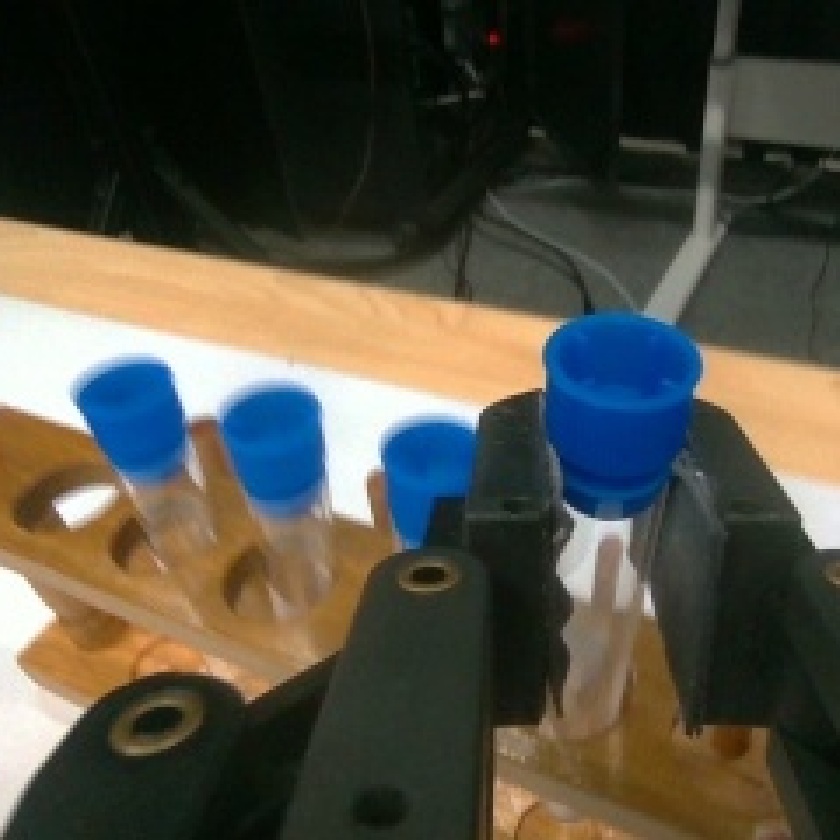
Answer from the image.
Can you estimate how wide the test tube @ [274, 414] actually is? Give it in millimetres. 14
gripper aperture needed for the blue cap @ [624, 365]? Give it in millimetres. 12
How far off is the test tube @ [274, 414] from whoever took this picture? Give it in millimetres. 126
